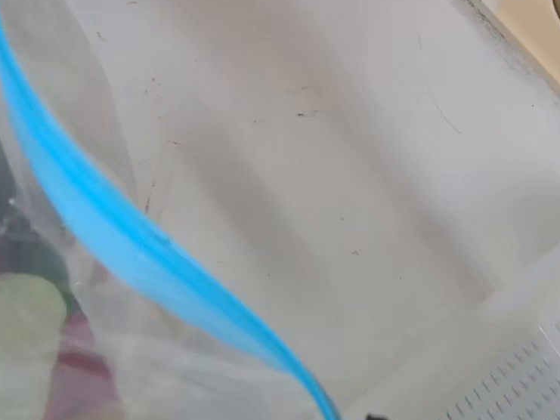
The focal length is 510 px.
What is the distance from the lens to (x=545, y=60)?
555 millimetres

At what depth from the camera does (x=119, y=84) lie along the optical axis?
43.5 centimetres

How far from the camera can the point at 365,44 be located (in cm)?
50.2

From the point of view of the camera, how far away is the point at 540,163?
1.577 ft

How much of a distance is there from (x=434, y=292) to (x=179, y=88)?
0.27 meters

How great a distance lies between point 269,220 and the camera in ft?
1.35

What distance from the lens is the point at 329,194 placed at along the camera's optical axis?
42.9cm

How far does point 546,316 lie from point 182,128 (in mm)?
330

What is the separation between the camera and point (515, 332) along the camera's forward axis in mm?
402

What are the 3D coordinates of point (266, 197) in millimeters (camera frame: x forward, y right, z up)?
(417, -8, 11)

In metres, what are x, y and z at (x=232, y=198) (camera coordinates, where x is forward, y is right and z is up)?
(0.413, -0.034, 0.011)

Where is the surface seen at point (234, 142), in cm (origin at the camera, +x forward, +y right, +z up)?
(43.3, -3.5, 5.5)

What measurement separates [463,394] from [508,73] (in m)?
0.33

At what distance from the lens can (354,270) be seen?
0.41 metres

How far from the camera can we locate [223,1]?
1.610 feet
